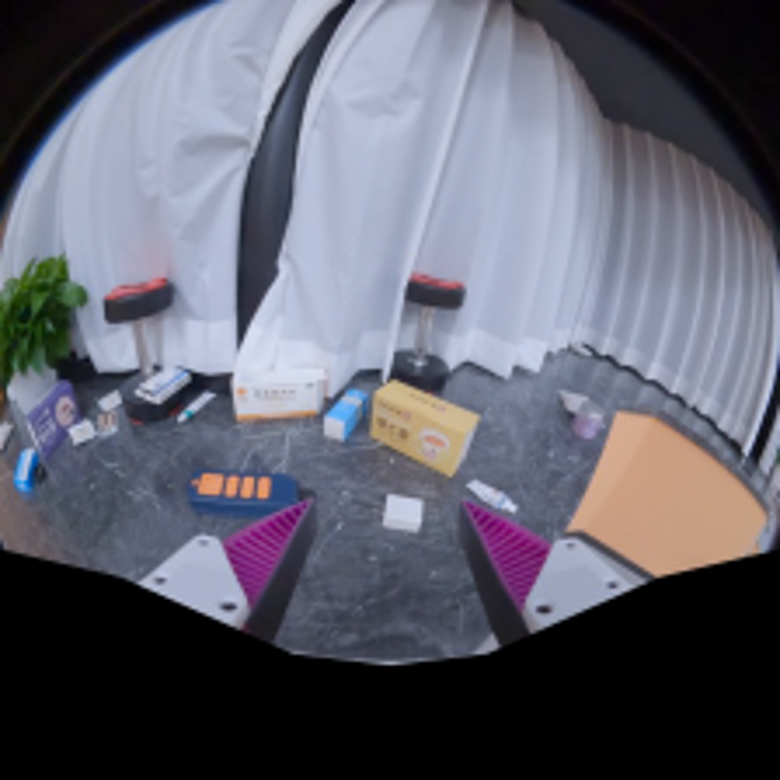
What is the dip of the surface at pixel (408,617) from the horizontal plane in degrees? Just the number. 0
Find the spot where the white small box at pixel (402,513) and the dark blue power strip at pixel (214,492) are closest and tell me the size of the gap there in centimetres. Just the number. 12
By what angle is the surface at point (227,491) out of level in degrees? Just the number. 3
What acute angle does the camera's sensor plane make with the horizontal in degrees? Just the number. 62
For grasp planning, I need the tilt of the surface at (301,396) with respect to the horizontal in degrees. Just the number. 89
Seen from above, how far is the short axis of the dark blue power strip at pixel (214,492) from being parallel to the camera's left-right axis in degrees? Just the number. 74
